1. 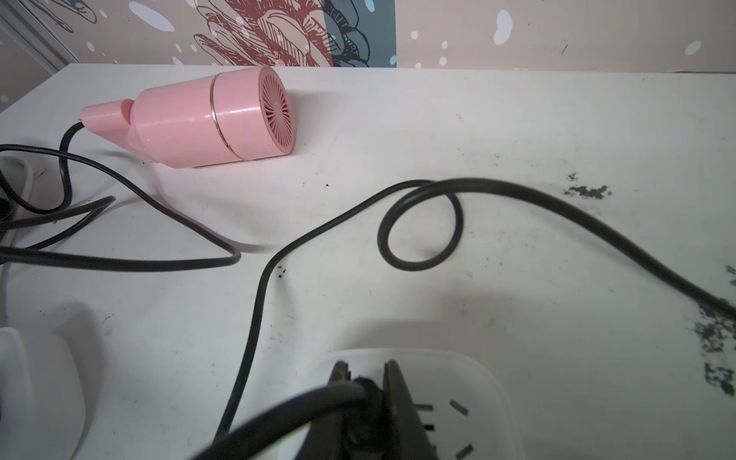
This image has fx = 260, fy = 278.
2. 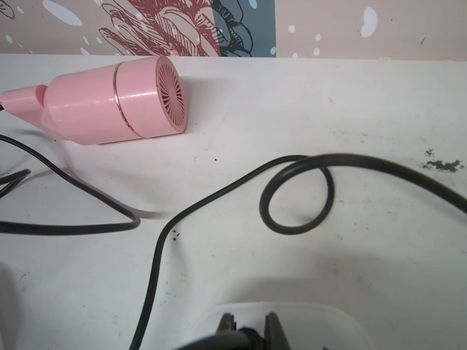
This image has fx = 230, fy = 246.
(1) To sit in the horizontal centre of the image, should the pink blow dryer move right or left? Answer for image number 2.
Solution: Right.
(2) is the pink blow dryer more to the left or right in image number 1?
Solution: Left.
